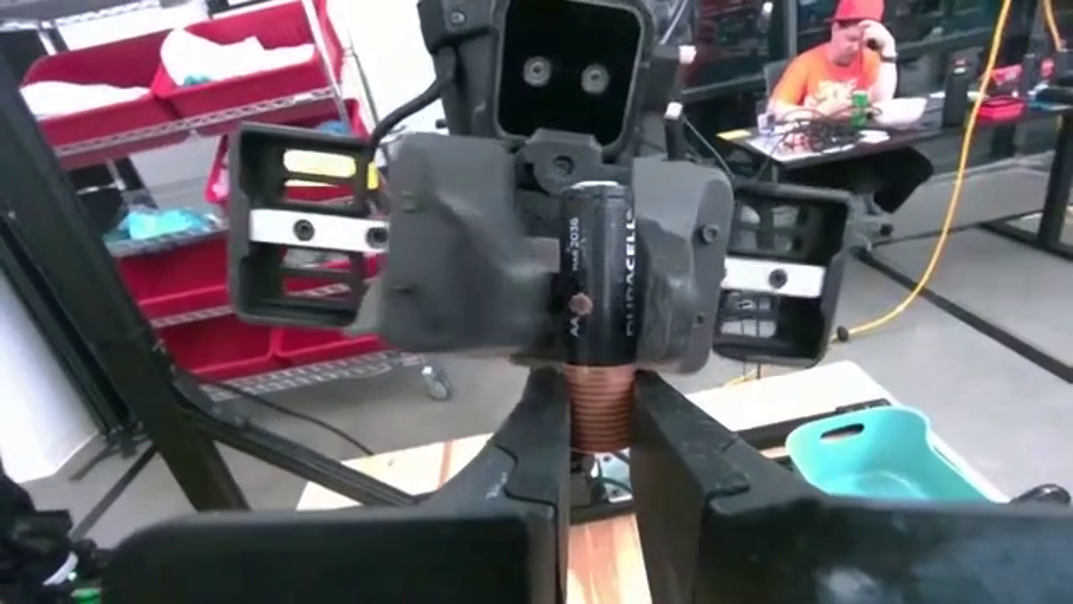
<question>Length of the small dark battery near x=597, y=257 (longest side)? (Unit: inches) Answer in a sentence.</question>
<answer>A ruler laid along the small dark battery near x=597, y=257 would read about 1.4 inches.</answer>
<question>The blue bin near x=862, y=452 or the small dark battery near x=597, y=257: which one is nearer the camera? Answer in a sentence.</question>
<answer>Measured from the camera, the closer of the blue bin near x=862, y=452 and the small dark battery near x=597, y=257 is the small dark battery.</answer>
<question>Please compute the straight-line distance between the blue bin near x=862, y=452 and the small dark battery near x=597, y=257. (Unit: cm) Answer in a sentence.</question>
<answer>The 3D distance between the blue bin near x=862, y=452 and the small dark battery near x=597, y=257 comes to 56.5 centimeters.</answer>
